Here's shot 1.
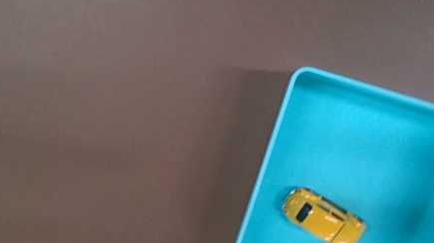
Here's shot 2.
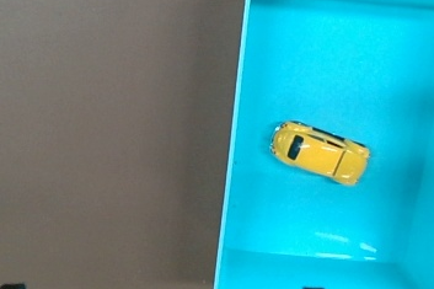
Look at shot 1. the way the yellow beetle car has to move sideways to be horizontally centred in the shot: left.
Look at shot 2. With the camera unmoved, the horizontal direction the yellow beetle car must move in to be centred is left.
